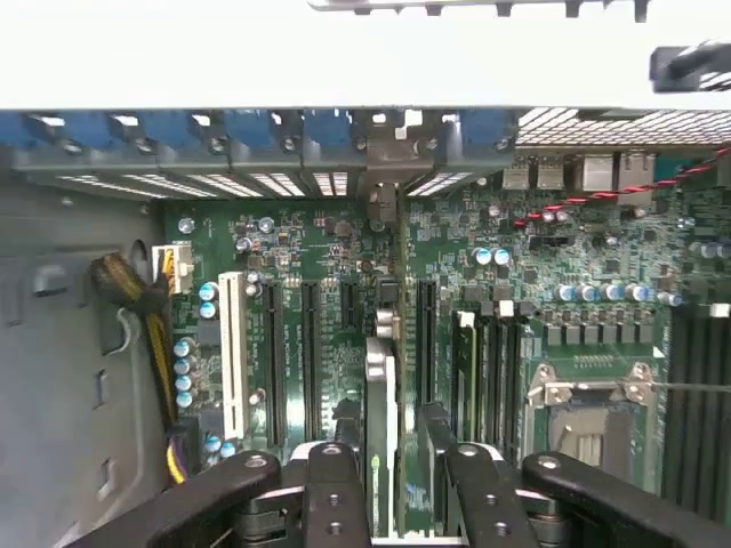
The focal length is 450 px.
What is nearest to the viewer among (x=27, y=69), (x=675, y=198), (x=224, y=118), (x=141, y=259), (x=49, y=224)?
(x=27, y=69)

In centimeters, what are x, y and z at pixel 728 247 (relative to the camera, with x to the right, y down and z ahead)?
(20.3, -1.8, 24.8)

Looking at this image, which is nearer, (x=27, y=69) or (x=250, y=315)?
(x=27, y=69)

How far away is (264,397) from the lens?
9.62 inches

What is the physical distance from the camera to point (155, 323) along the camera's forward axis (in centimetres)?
22.0

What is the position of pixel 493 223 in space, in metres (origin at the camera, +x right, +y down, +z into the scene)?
(0.070, -0.030, 0.242)

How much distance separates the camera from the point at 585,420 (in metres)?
0.252

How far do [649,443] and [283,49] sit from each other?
11.17 inches

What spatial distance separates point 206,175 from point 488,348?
0.567 ft

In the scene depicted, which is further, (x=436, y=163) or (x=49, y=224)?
(x=49, y=224)

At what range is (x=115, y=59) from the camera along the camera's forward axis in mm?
85

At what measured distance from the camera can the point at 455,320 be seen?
0.800 feet

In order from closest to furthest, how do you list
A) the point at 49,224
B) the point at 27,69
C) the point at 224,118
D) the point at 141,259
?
the point at 27,69 → the point at 224,118 → the point at 49,224 → the point at 141,259

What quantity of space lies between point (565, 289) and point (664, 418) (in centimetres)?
9.8

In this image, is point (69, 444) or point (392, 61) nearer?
point (392, 61)

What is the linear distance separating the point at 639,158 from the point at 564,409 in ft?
0.452

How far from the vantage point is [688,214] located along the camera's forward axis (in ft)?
0.807

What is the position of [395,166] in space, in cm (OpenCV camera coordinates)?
(0.9, -3.3, 13.2)

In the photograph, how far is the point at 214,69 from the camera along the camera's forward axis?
0.281ft

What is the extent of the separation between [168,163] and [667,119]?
17.0 cm

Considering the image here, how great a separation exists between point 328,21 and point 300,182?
0.084 m

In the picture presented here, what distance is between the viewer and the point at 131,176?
143mm

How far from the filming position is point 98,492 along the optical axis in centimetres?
18.2
